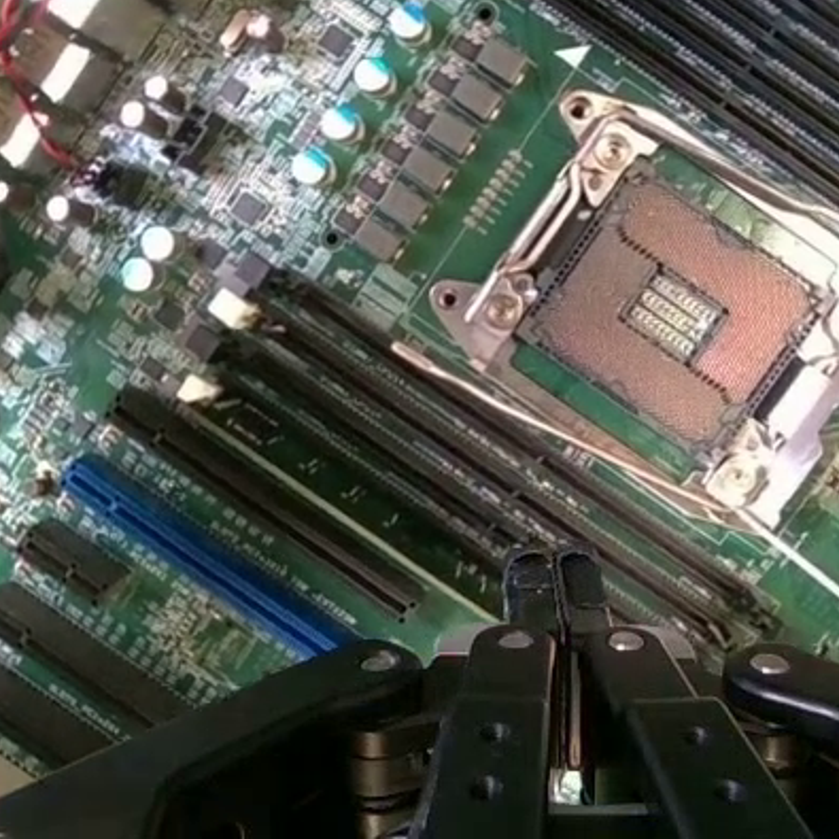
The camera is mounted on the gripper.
Q: The chip socket near [668, 309] width in cm?
A: Somewhere near 5.8 centimeters.
Q: Camera distance of the chip socket near [668, 309] in cm?
A: Its depth is about 20.5 centimeters.
